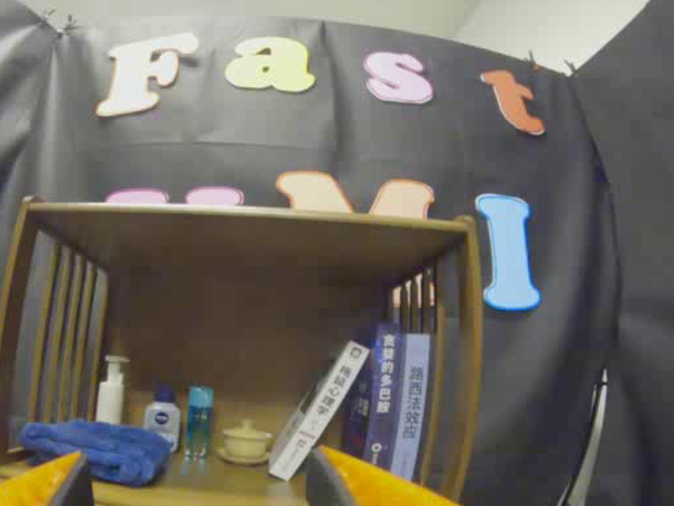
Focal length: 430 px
[INFO] depth at the countertop seen at <219, 492>: 43.1 cm
[INFO] point <249, 94> → the countertop seen at <219, 492> length: 102.3 cm
[INFO] depth diff point <21, 91> - point <355, 432>: 25.5 cm
[INFO] point <249, 94> camera distance: 104.1 cm
[INFO] Distance (point <250, 64>, point <108, 119>): 43.4 cm
[INFO] point <468, 489> distance from lens: 75.6 cm
[INFO] point <26, 189> range from camera: 79.2 cm
[INFO] distance from camera to point <250, 64>: 109.0 cm
